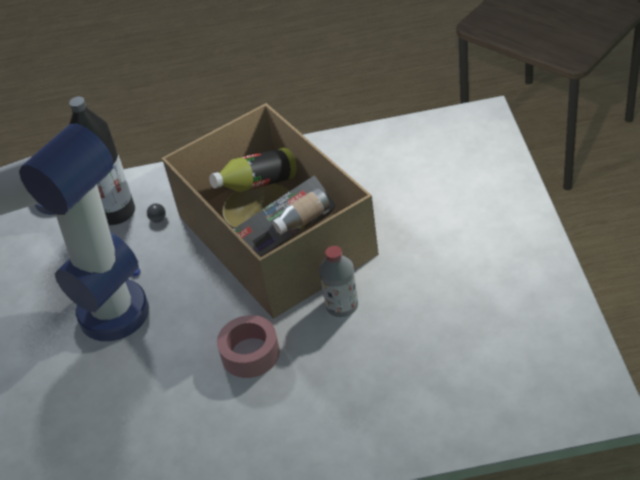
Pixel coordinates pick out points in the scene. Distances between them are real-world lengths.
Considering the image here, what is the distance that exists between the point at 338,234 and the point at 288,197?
140 millimetres

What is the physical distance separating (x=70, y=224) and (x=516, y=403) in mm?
853

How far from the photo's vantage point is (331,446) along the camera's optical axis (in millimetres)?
1896

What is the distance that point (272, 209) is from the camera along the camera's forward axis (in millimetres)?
2141

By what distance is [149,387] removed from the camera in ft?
6.671

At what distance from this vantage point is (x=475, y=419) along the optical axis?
1899mm

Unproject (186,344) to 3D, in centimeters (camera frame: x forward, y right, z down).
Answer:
(209.5, -26.0, 20.3)

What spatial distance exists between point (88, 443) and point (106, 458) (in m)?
0.052

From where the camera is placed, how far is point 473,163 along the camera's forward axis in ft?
7.722

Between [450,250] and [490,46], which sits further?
[490,46]

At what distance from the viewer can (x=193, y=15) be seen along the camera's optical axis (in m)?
4.247

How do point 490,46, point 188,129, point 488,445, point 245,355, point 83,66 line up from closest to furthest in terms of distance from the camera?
point 488,445, point 245,355, point 490,46, point 188,129, point 83,66

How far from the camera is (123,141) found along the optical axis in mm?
3757

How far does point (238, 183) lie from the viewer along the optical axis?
2220 millimetres

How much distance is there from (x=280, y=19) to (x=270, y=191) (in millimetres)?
1989

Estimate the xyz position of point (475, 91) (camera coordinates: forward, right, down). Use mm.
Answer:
(3719, 537, -512)

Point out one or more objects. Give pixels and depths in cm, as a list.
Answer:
- bottle [302,211]: 209.6 cm

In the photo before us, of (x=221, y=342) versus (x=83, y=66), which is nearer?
(x=221, y=342)
